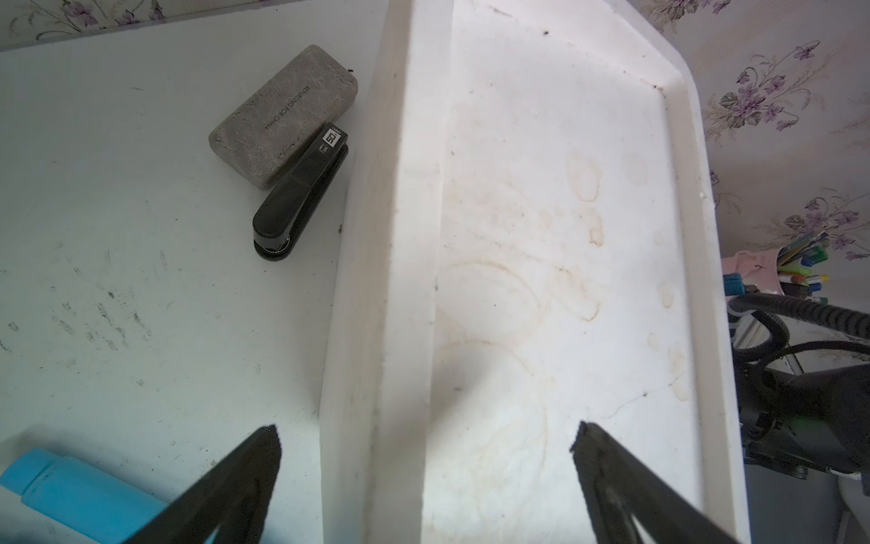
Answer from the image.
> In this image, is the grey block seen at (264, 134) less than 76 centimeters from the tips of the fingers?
Yes
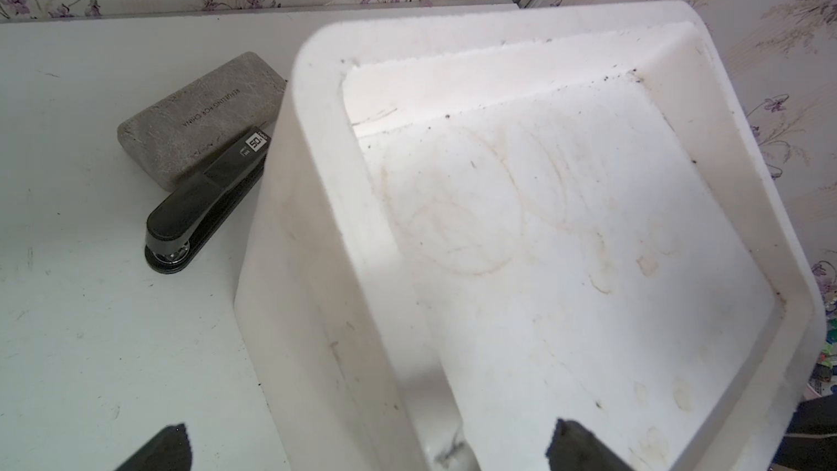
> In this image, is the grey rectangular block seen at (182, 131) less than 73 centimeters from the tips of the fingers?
Yes
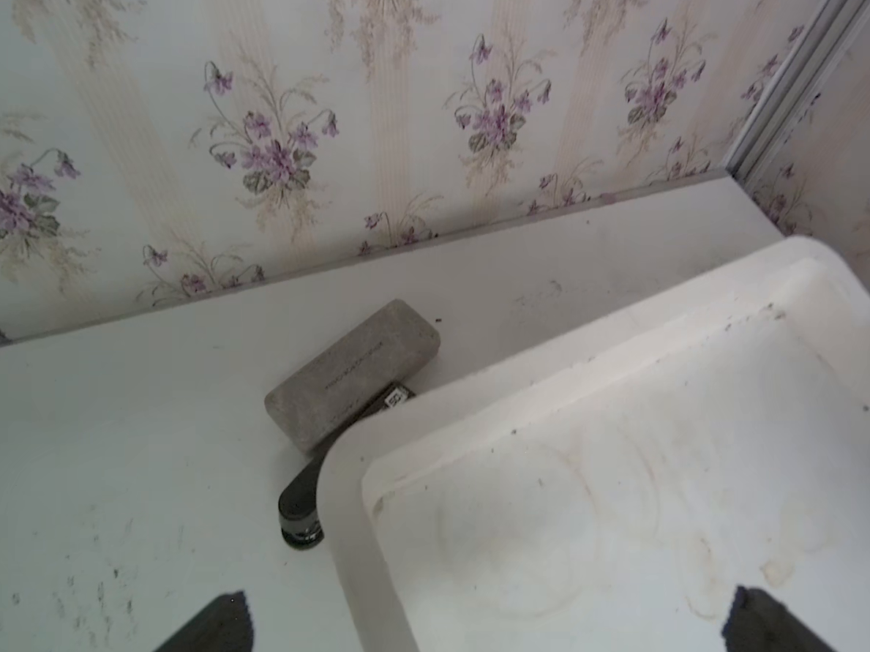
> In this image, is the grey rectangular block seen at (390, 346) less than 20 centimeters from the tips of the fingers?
No
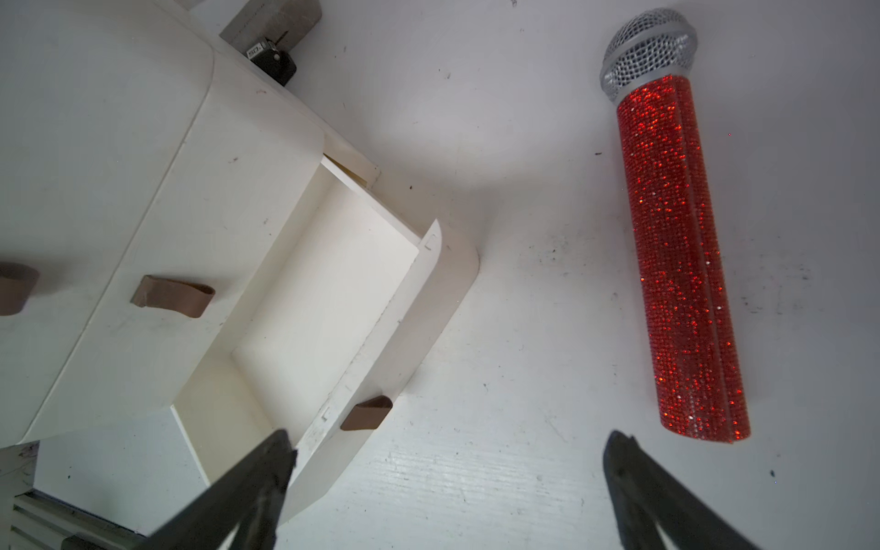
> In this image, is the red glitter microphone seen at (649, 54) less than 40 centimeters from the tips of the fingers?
Yes
